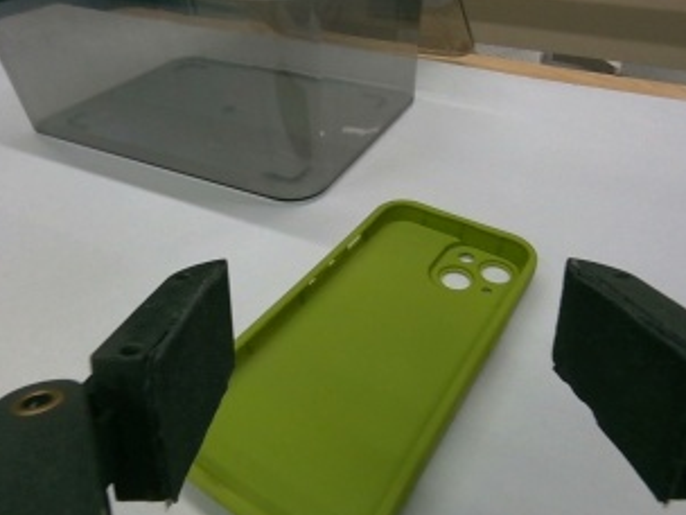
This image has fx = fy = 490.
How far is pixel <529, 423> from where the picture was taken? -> 156 millimetres
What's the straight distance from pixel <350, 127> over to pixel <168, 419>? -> 222 millimetres
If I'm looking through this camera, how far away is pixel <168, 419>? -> 69 millimetres
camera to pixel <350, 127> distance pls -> 269 millimetres
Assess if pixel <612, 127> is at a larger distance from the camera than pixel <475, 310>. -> yes
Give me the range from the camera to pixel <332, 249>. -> 228 millimetres
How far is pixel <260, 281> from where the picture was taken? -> 213 millimetres
